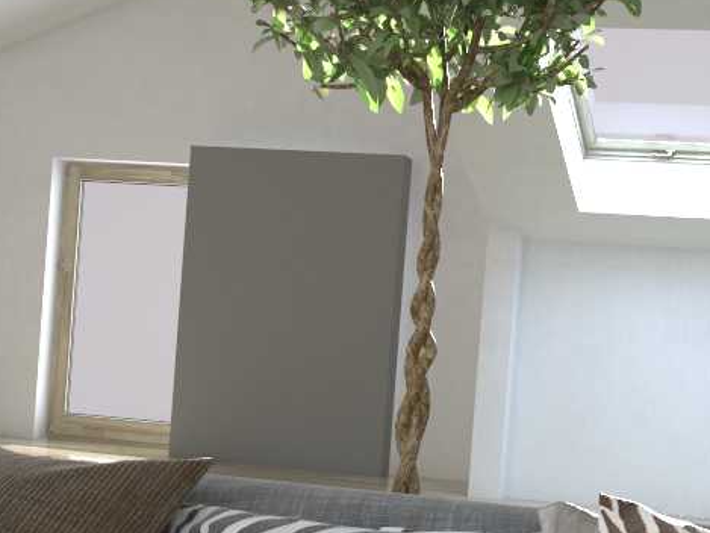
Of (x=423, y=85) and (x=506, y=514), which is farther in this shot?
(x=423, y=85)

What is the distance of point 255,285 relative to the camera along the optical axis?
9.73 m

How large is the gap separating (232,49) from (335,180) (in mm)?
1428

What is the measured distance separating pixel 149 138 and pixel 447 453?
329cm

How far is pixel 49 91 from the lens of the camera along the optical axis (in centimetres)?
1076

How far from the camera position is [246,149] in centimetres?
983

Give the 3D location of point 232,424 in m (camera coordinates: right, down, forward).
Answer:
(-0.87, 1.13, 9.71)

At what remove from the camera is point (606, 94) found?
7.58 metres

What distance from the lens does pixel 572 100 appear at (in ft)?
25.0

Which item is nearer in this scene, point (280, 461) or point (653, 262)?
point (653, 262)

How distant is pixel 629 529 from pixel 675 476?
22.5ft

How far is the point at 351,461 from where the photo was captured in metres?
9.39

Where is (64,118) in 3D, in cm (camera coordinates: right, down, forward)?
(-218, -110, 1069)

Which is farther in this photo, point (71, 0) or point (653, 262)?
point (71, 0)

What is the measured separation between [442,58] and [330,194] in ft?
23.3

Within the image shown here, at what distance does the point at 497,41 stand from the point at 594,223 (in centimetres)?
569

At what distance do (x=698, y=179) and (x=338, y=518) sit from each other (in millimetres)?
6344

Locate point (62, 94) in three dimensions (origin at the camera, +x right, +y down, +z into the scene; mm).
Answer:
(-2192, -1286, 10711)

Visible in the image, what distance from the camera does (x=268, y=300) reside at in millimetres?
9689

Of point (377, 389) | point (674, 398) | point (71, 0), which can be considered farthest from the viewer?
point (71, 0)

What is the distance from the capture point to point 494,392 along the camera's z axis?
27.5 feet

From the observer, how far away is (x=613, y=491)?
8249 mm

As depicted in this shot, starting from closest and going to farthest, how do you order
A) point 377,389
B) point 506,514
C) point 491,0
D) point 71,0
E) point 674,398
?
point 506,514 < point 491,0 < point 674,398 < point 377,389 < point 71,0
